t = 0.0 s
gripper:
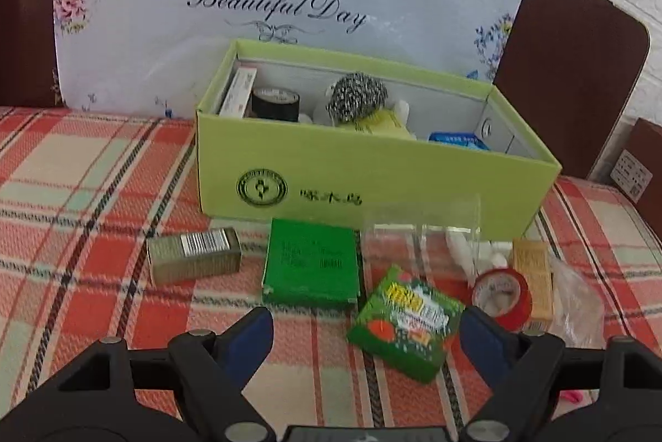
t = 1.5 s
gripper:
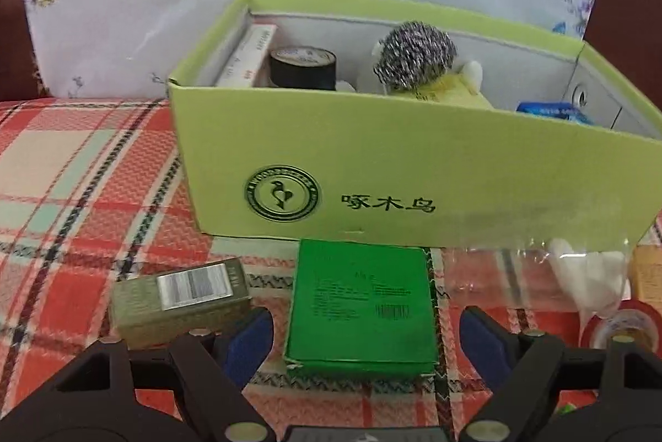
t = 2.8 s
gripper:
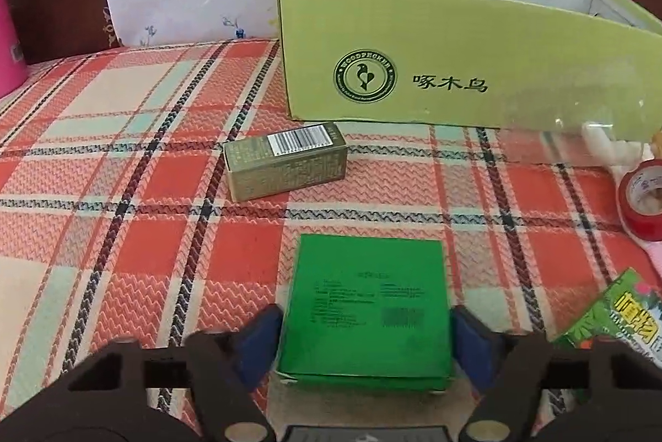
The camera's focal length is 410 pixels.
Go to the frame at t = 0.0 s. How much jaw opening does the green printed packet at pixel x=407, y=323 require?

6 cm

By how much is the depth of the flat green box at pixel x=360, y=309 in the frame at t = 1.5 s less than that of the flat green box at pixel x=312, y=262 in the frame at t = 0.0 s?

10 cm

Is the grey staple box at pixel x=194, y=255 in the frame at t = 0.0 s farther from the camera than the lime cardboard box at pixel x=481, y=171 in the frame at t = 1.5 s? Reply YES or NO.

YES

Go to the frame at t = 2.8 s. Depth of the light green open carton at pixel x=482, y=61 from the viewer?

22 cm

